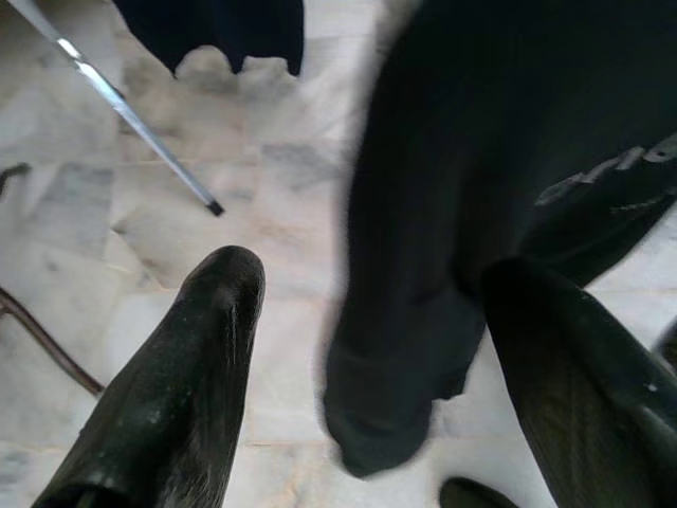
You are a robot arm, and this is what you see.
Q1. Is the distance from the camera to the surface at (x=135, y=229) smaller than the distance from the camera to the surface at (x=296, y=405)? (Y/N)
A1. N

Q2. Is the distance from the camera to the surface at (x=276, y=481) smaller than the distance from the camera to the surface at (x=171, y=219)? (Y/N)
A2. Y

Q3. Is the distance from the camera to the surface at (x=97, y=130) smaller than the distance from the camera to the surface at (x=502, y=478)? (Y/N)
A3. N

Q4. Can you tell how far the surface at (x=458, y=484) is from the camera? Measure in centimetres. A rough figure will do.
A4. approx. 66cm

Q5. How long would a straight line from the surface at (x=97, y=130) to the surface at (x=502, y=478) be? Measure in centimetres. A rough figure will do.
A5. approx. 111cm

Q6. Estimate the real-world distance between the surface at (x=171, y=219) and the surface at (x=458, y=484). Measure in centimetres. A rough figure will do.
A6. approx. 73cm

